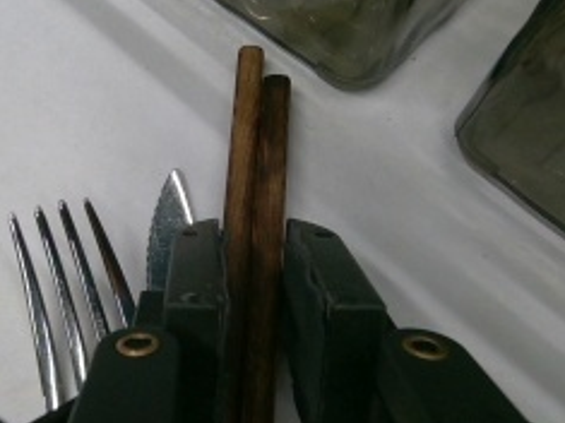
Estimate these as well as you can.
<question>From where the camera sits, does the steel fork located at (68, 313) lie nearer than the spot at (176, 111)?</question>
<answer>yes</answer>
